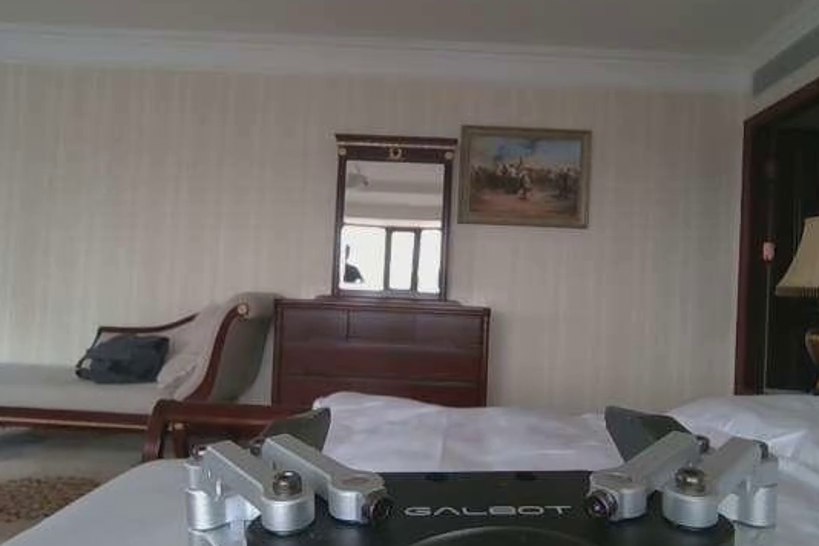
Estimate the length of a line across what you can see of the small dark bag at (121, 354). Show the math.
True size ≈ 25.9 cm
Edges: (121, 335), (121, 382)
Size in the image = 382 − 335 = 47 px
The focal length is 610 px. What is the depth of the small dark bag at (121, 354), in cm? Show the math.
Distance = focal length × true size ÷ size in the image = 610 × 25.9 ÷ 47 = 336.1 cm
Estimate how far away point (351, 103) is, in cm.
374.1
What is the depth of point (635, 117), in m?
3.749
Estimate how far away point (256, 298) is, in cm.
305.6
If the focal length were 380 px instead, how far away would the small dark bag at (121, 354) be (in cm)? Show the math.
Distance = focal length × true size ÷ size in the image = 380 × 25.9 ÷ 47 = 209.4 cm
